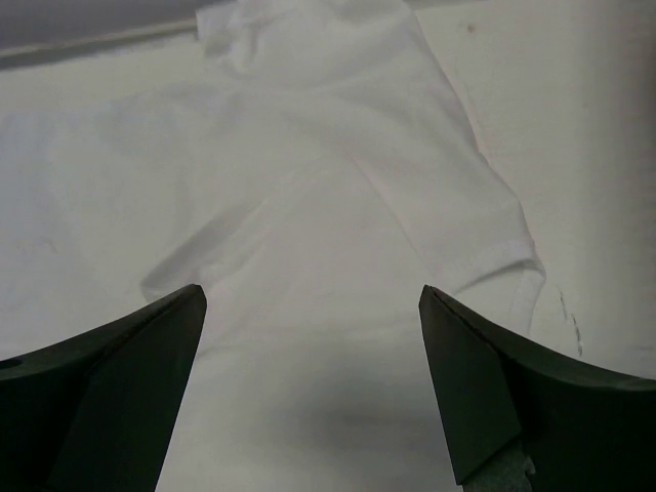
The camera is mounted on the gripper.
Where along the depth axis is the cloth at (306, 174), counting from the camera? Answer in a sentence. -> In camera coordinates, the cloth at (306, 174) has a depth of 27.2 centimeters.
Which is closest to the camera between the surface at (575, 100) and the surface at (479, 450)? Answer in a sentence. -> The surface at (575, 100) and the surface at (479, 450) differ in depth, and the closer of them is the surface at (479, 450).
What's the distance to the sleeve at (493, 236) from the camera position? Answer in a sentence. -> From where the picture was taken, the sleeve at (493, 236) is about 24.0 centimeters away.
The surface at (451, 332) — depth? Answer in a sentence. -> The camera is separated from the surface at (451, 332) by 11.4 centimeters.
